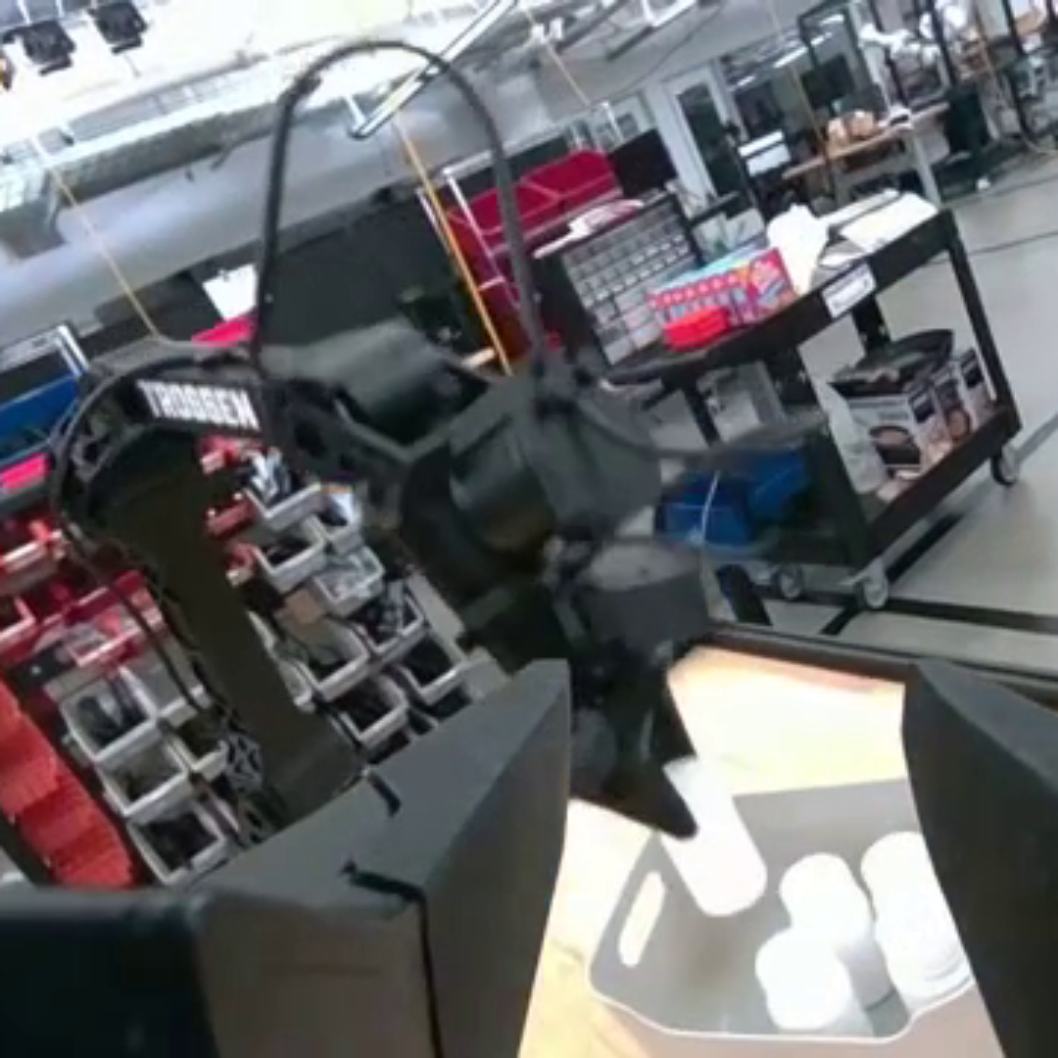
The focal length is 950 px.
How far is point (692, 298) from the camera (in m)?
2.411
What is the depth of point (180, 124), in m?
4.648
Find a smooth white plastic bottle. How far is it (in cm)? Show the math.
Position in the image: (803, 980)
Edge pixels: (767, 1008), (848, 973)
Apparent size = sqrt((848 - 767)**2 + (1008 - 973)**2) = 88 px
Physical size ~ 4.1 cm
Distance = focal length * physical size / apparent size = 950 * 4.1 / 88 = 44.3 cm
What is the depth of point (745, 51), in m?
5.346
